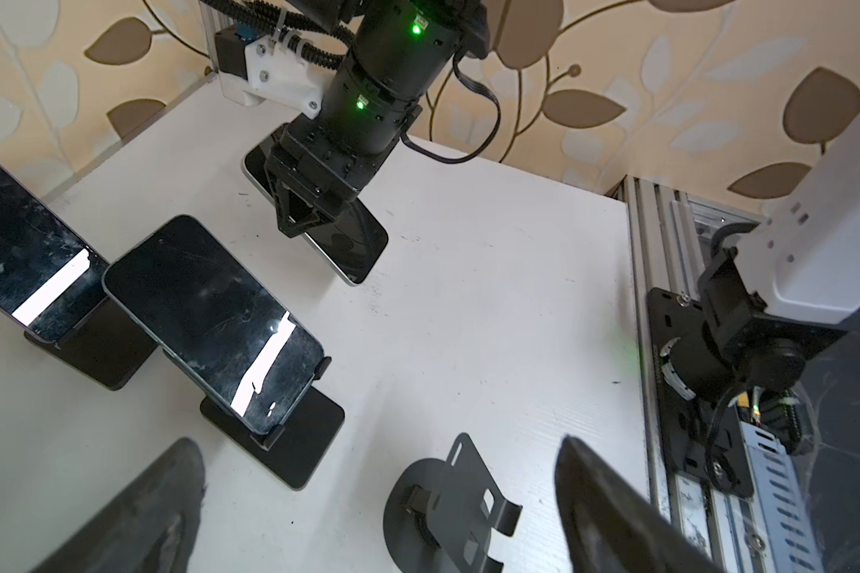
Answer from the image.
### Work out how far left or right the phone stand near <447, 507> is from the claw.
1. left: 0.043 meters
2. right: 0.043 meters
2. right: 0.043 meters

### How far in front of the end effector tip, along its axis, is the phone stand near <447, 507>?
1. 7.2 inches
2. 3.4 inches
2. 3.4 inches

